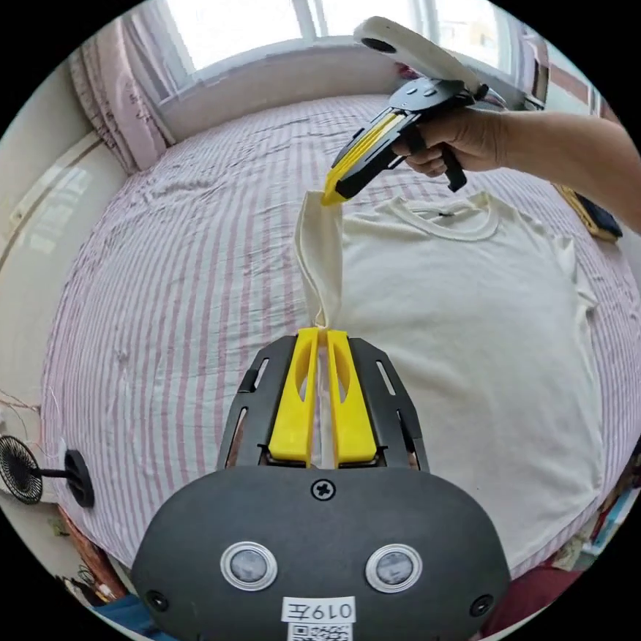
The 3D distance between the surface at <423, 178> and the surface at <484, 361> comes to 431 mm.
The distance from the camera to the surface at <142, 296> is 385 mm.
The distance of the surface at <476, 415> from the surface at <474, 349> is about 90 mm.
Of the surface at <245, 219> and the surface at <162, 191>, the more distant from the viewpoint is the surface at <162, 191>.
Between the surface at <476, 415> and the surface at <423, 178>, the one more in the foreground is the surface at <476, 415>.
